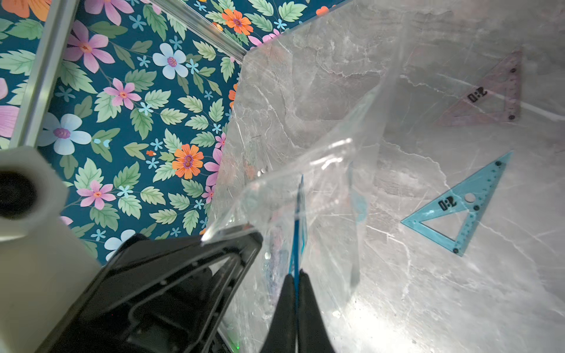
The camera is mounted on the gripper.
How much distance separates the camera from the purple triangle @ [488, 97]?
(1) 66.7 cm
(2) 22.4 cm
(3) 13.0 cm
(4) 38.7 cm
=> 2
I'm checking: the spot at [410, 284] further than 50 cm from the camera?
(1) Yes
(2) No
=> 2
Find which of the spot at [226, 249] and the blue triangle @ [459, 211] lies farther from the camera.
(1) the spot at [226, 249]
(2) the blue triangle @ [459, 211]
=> 2
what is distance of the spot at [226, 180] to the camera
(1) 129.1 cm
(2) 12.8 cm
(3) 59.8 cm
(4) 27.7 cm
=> 3
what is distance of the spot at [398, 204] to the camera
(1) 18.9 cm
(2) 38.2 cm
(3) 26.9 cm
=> 3
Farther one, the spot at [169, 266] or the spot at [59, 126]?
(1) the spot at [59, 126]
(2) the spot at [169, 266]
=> 1
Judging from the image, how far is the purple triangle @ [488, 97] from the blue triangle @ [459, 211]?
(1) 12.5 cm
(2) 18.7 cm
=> 1
